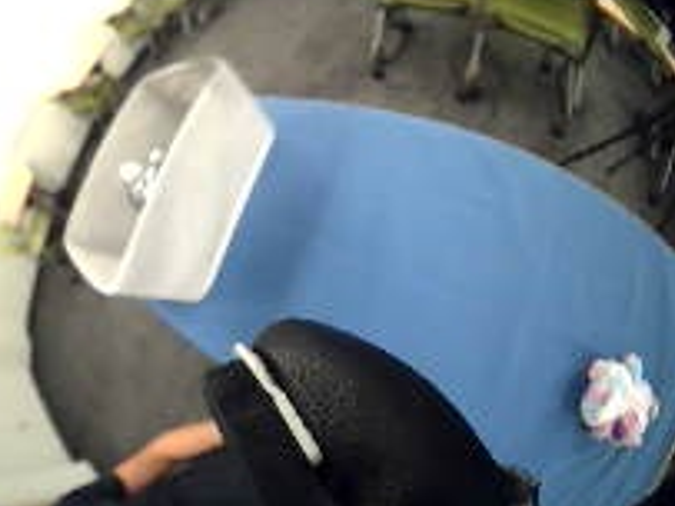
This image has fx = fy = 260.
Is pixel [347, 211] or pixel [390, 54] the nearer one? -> pixel [347, 211]
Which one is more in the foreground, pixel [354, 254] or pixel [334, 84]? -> pixel [354, 254]
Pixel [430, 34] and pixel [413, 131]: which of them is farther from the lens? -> pixel [430, 34]
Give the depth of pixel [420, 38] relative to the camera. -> 4.2 feet
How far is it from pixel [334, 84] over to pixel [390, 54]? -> 1.3 feet
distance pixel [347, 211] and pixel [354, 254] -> 0.2 feet
